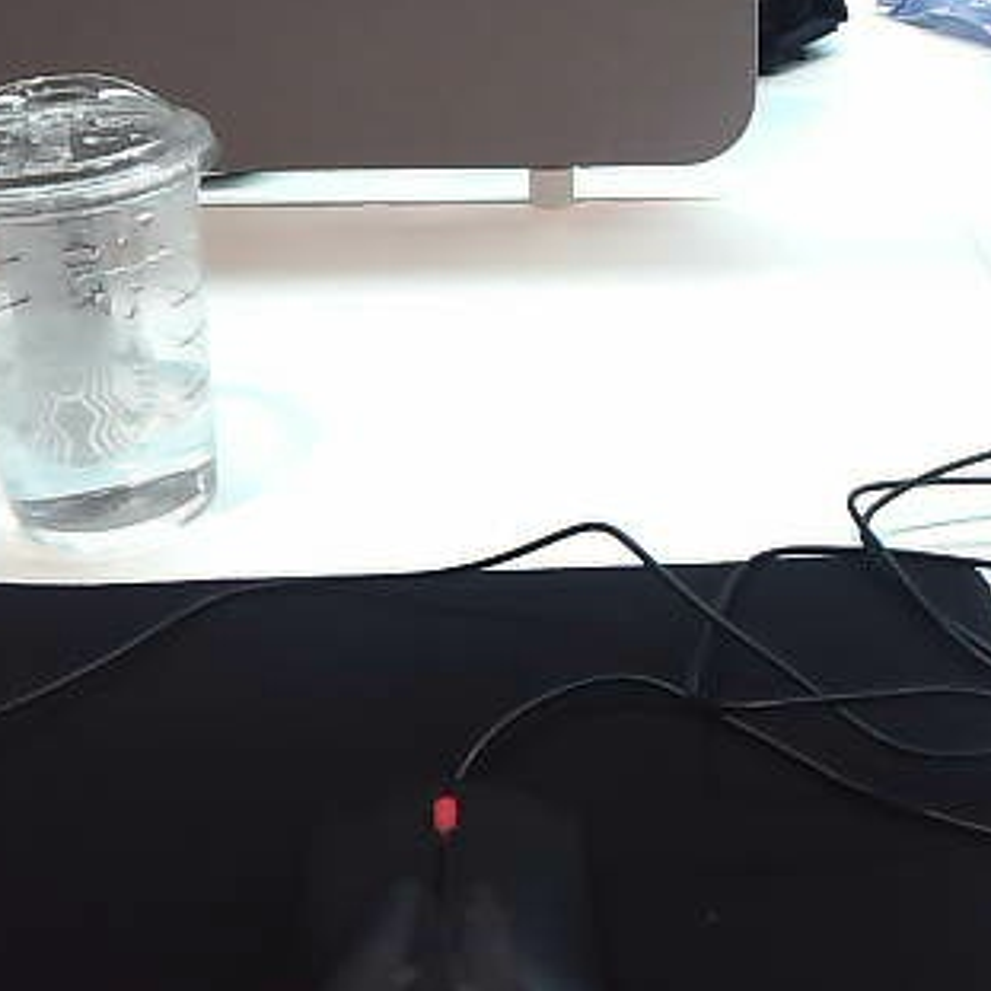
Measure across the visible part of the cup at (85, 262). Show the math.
Physical span ≈ 14.4 cm
Opposite edges: (6, 88), (198, 512)
Span in pixels = √((198 - 6)² + (512 - 88)²) = 465 px
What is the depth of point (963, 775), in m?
0.344
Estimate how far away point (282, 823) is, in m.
0.336
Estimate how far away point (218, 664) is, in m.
0.392
